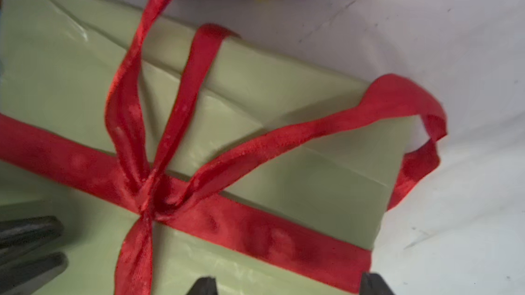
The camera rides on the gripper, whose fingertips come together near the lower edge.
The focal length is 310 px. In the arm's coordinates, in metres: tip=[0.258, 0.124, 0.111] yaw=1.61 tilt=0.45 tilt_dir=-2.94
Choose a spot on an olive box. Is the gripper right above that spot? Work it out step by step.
Olive box: pixel (61, 74)
Where the gripper would land: (293, 246)
Offset right in the picture ≈ -0.095 m
Offset up in the picture ≈ 0.065 m
Picture right, in the arm's axes = (cos(yaw), sin(yaw)) = (cos(1.61), sin(1.61)) = (-0.039, 0.999)
Picture up, in the arm's axes = (-sin(yaw), cos(yaw)) = (-0.999, -0.039)
Move = offset right * picture right + offset up * picture up = -0.095 * (-0.039, 0.999) + 0.065 * (-0.999, -0.039) = (-0.061, -0.097) m
Target = tip + move = (0.258, 0.124) + (-0.061, -0.097) = (0.197, 0.027) m
Length of the move = sqrt((-0.061)^2 + (-0.097)^2) = 0.115 m
Lined up (within 0.02 m)? 0.115 >= 0.02, so no
